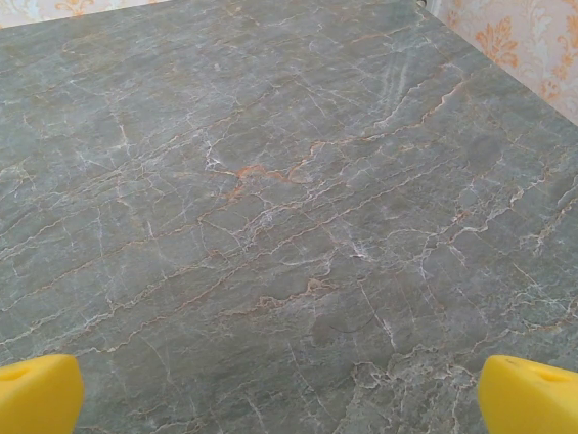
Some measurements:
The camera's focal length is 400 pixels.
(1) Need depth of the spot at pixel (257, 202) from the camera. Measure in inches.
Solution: 8.4 in.
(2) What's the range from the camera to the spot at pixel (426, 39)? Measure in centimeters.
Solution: 32.7 cm.
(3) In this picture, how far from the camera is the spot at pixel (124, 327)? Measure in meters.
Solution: 0.169 m.
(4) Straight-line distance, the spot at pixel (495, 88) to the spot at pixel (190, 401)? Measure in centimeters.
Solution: 27.4 cm.
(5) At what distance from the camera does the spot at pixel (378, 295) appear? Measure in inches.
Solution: 7.0 in.
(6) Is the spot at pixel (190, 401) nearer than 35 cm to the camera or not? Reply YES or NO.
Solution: YES.
